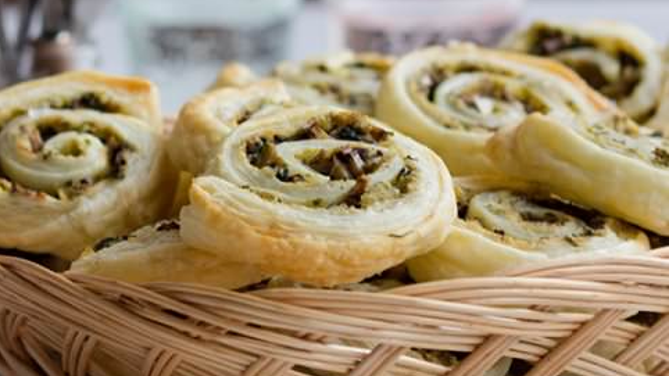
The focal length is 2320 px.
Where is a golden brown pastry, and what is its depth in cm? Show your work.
Position in the image: (319, 196)
Endpoints: (192, 199), (453, 196)
Span in pixels = sqrt((453 - 192)^2 + (199 - 196)^2) = 261 px
Physical span: about 6.7 cm
Depth = focal length * physical span / span in pixels = 2320 * 6.7 / 261 = 59.6 cm
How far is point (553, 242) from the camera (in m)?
0.621
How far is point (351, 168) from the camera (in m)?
0.607
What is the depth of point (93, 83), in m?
0.696
